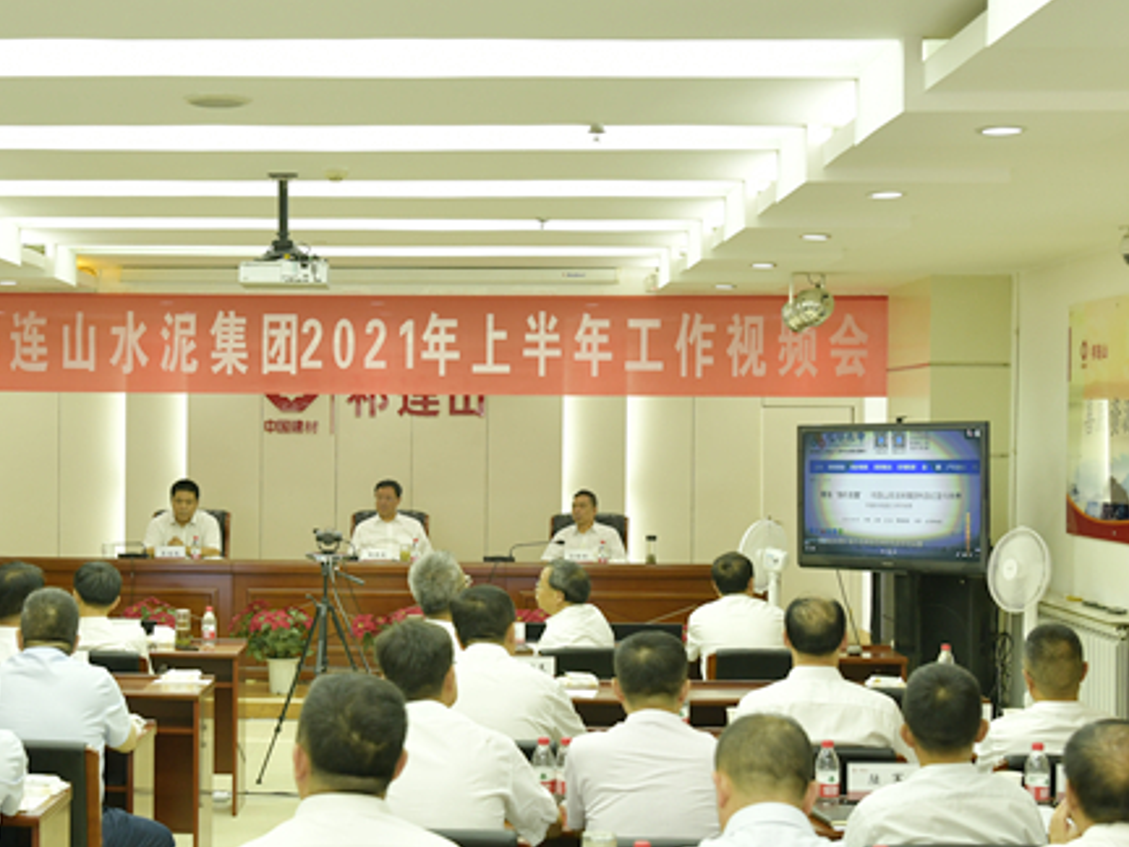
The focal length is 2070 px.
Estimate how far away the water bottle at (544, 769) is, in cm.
554.4
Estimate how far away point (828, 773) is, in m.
5.511
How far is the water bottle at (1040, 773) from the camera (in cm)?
578.0
